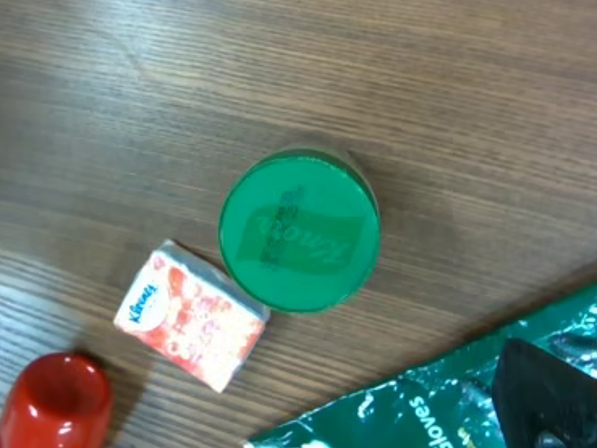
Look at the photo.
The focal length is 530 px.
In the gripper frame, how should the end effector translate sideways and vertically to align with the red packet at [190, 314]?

You'd move 29 mm to the left and 121 mm down.

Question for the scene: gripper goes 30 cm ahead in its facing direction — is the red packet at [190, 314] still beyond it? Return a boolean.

false

